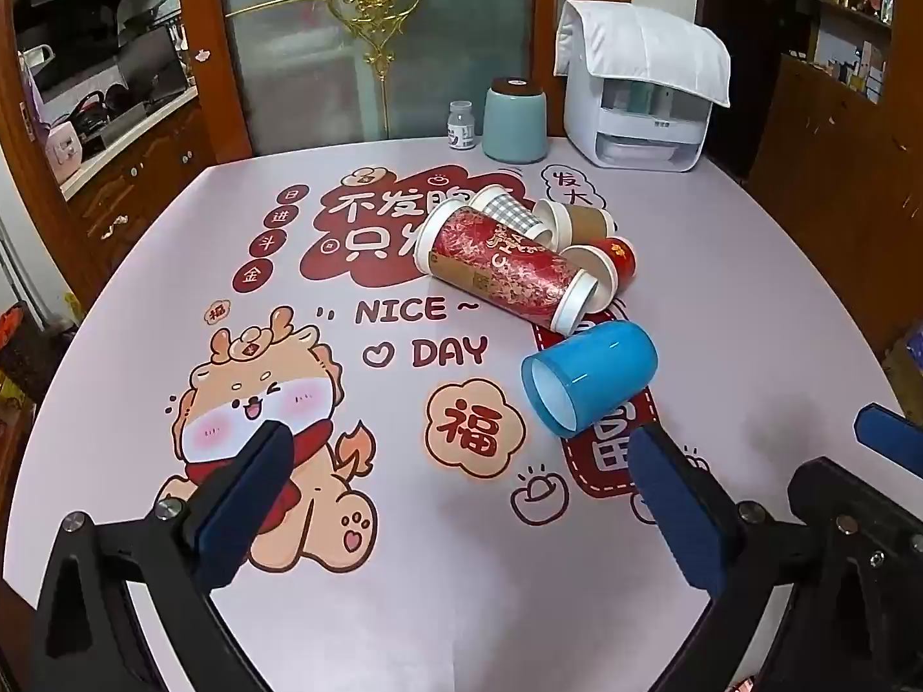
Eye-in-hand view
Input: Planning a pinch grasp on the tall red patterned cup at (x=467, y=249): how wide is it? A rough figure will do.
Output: About 3 inches.
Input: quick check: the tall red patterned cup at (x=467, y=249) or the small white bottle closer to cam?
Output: The tall red patterned cup.
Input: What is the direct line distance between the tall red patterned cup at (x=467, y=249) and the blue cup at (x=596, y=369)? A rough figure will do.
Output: I get 6 inches.
